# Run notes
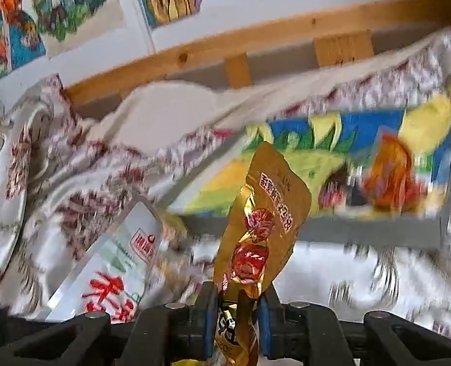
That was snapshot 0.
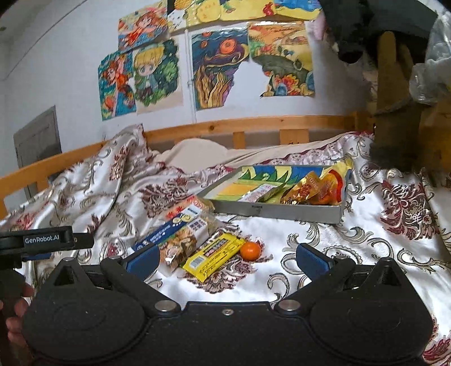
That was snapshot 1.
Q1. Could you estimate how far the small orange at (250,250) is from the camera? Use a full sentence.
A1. The distance between the lens and the small orange at (250,250) is 33.0cm.

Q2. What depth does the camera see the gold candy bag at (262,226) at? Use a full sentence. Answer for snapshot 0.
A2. From where the picture was taken, the gold candy bag at (262,226) is about 13.5cm away.

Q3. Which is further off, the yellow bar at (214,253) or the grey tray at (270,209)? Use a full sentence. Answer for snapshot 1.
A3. Looking at the yellow bar at (214,253) and the grey tray at (270,209), the one further back is the grey tray.

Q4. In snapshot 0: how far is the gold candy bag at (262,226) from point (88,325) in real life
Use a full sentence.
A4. The gold candy bag at (262,226) lies at a distance from point (88,325) of about 7.5cm.

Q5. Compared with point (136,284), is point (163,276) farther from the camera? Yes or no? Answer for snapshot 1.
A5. Yes.

